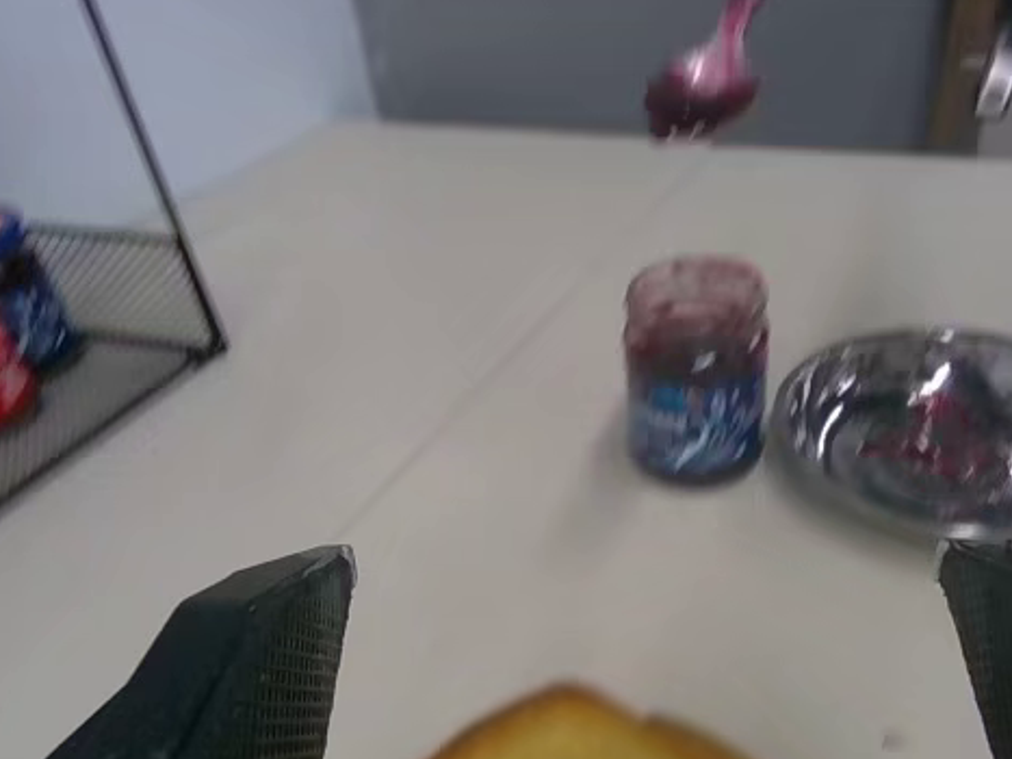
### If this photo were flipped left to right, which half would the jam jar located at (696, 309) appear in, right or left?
left

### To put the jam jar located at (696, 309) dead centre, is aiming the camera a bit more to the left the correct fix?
no

